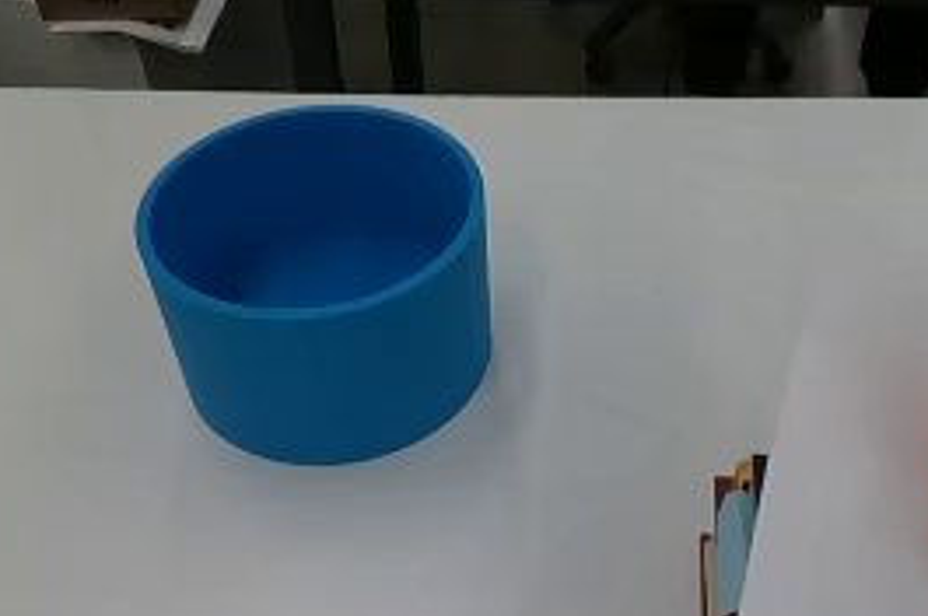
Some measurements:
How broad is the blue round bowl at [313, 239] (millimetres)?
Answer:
Approximately 151 millimetres.
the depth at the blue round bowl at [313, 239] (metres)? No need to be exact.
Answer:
Approximately 0.61 metres.
